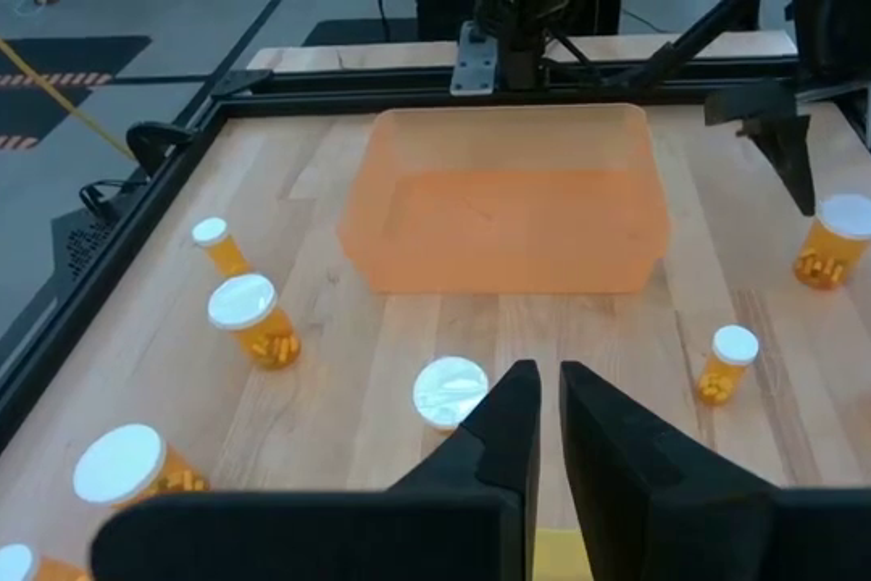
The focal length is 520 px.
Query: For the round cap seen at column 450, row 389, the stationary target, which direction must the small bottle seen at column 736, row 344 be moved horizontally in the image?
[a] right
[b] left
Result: b
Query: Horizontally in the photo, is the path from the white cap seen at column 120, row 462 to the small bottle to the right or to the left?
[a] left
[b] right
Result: b
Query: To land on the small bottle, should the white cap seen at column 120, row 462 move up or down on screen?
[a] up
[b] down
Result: a
